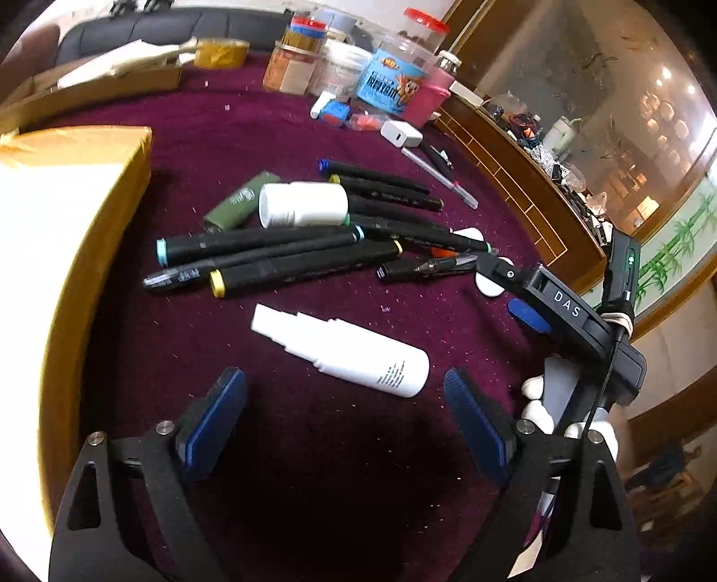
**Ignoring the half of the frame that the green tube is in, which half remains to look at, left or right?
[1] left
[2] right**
2

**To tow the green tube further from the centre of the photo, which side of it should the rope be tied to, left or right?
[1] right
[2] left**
2

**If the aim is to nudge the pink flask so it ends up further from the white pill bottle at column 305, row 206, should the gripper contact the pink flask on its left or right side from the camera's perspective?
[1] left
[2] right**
1

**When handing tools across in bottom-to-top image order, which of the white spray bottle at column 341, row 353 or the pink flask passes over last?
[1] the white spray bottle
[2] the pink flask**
2

